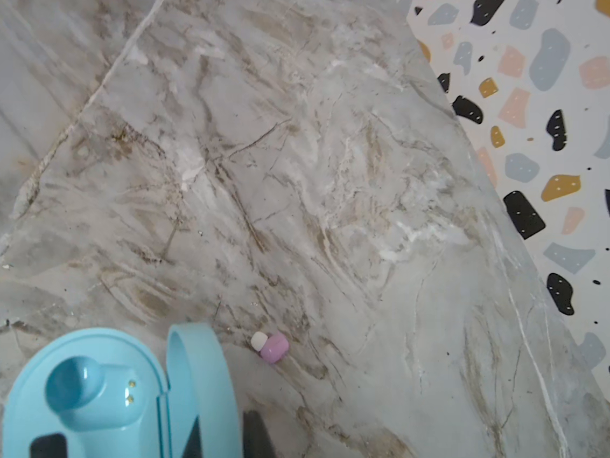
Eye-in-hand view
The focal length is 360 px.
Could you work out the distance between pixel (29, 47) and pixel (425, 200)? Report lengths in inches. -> 15.8
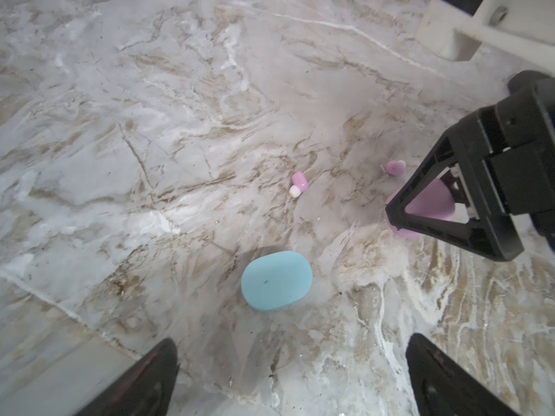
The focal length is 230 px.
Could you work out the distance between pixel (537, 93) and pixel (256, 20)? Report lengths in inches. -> 16.4
